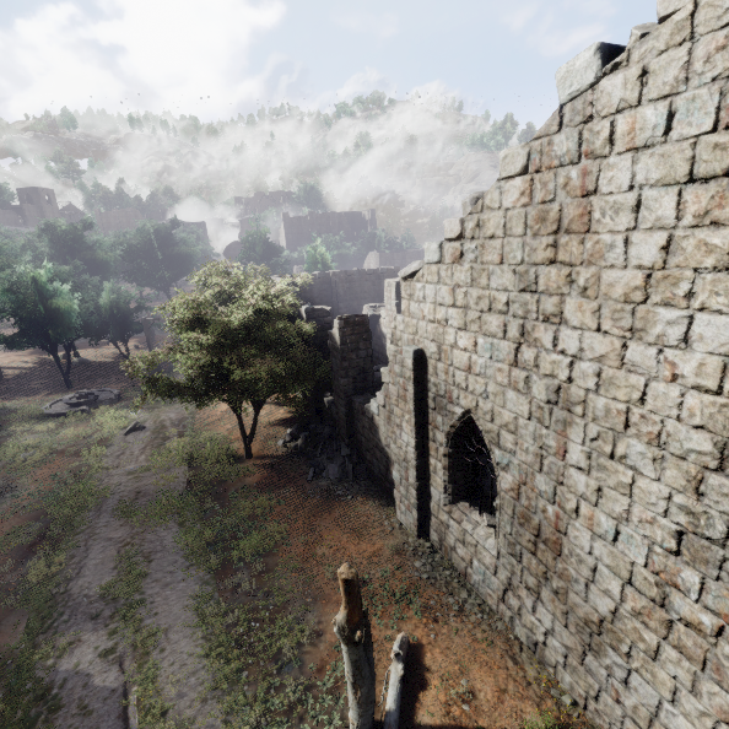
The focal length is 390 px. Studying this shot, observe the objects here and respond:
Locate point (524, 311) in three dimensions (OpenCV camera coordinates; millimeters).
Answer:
(2859, -960, 6979)

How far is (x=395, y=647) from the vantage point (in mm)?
8327

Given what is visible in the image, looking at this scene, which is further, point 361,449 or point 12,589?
point 361,449

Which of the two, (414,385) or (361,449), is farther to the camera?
(361,449)

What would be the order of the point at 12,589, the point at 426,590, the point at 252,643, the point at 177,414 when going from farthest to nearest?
the point at 177,414 > the point at 12,589 > the point at 426,590 > the point at 252,643

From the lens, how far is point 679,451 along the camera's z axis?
5.08 m

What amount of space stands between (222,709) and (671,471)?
29.7 feet

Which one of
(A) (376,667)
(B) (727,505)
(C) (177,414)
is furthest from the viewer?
(C) (177,414)

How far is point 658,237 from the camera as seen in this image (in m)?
4.80

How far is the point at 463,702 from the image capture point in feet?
25.0

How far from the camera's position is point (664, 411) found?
516cm

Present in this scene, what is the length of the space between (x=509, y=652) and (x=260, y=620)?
18.9 feet

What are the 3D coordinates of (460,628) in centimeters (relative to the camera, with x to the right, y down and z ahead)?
(222, 605, 910)

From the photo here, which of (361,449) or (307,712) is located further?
(361,449)

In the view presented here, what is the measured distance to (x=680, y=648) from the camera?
5525mm

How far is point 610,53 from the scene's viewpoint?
4.97 metres

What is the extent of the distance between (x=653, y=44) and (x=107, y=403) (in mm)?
30128

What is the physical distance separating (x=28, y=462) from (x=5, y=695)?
1259 cm

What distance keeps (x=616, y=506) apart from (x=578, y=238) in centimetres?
409

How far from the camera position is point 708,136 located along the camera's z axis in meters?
4.15

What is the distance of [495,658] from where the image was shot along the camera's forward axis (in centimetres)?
838

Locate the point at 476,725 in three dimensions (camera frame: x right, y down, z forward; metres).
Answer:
(2.03, 6.52, 7.20)

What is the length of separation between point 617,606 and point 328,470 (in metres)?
11.1
